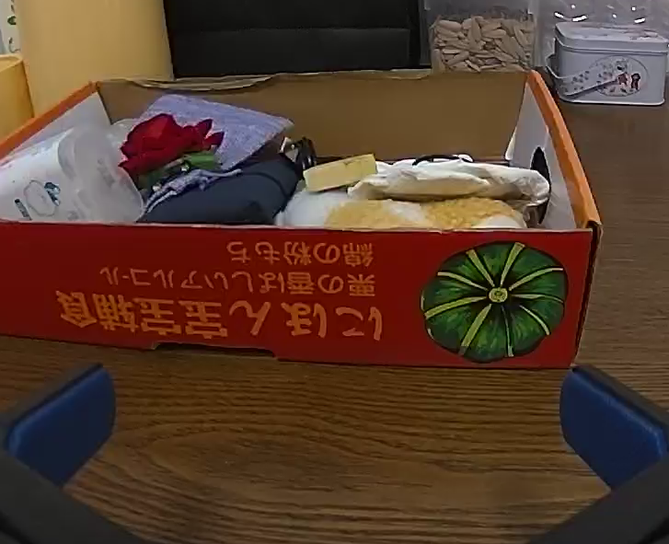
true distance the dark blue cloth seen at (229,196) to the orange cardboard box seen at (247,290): 7.0 centimeters.
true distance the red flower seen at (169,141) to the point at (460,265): 17.5 centimeters.
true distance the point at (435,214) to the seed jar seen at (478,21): 35.5 centimeters.
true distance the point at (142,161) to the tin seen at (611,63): 43.5 centimeters.
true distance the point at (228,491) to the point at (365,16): 49.1 centimeters.
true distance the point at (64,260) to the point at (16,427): 20.7 centimeters.
